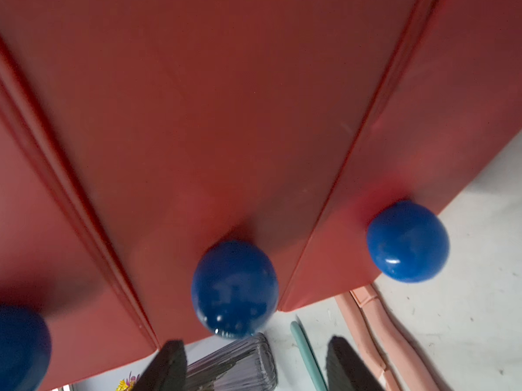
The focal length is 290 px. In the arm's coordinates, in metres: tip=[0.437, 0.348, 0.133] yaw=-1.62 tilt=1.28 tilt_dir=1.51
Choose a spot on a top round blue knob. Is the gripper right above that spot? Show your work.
Top round blue knob: at (406, 232)
Where the gripper would land: (253, 355)
Gap right in the image ≈ -0.013 m (measured parallel to the ground, though from here the point appears right of the landing spot)
Gap up in the image ≈ 0.024 m
Image right, in the arm's axes = (cos(yaw), sin(yaw)) = (cos(-1.62), sin(-1.62)) = (-0.049, -0.999)
Image up, in the arm's axes = (-sin(yaw), cos(yaw)) = (0.999, -0.049)
Move = gap right × image right + gap up × image up = -0.013 × (-0.049, -0.999) + 0.024 × (0.999, -0.049) = (0.025, 0.012) m
New position = tip + move = (0.437, 0.348) + (0.025, 0.012) = (0.462, 0.360) m
Distance to move = √(0.025² + 0.012²) = 0.028 m
Lined up (within 0.02 m)? 0.028 ≥ 0.02, so no
